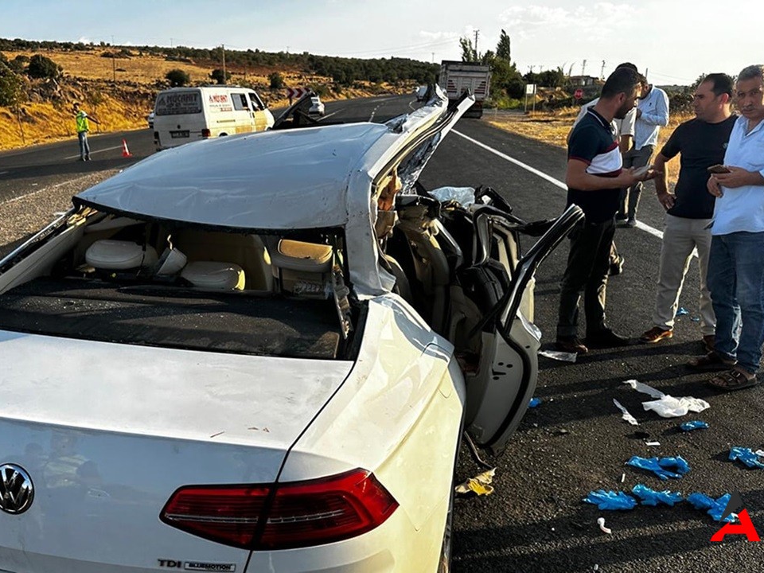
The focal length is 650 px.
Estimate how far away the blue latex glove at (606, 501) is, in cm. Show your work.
Edge pixels: (582, 500), (637, 504)
Real size ≈ 25.4 cm
Apparent size = √((637 − 582)² + (504 − 500)²) = 55 px
Depth = focal length × real size / apparent size = 650 × 25.4 / 55 = 300.2 cm
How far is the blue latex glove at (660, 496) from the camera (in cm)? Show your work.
Edge pixels: (631, 489), (682, 501)
Real size ≈ 24.0 cm
Apparent size = √((682 − 631)² + (501 − 489)²) = 52 px
Depth = focal length × real size / apparent size = 650 × 24.0 / 52 = 300.0 cm
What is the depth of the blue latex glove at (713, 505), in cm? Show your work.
Edge pixels: (686, 500), (729, 501)
Real size ≈ 19.5 cm
Apparent size = √((729 − 686)² + (501 − 500)²) = 43 px
Depth = focal length × real size / apparent size = 650 × 19.5 / 43 = 294.8 cm
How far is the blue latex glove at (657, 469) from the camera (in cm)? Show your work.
Edge pixels: (625, 464), (689, 464)
Real size ≈ 32.0 cm
Apparent size = 689 − 625 = 64 px
Depth = focal length × real size / apparent size = 650 × 32.0 / 64 = 325.0 cm
